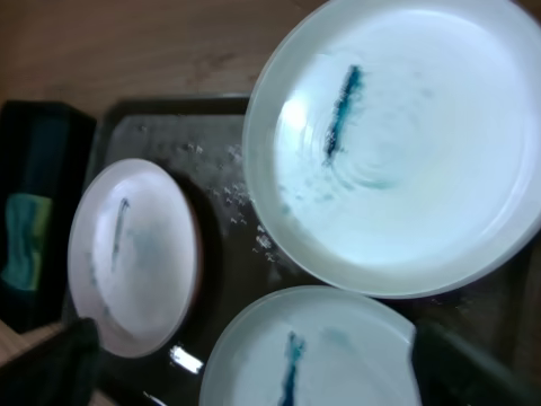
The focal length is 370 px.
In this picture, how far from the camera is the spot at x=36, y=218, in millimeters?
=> 421 mm
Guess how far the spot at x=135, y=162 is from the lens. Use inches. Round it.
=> 14 in
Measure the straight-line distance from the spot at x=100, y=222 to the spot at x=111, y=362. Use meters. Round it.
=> 0.14 m
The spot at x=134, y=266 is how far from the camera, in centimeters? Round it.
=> 36 cm
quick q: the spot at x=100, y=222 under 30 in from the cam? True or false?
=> true
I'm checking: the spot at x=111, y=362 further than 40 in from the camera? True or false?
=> false
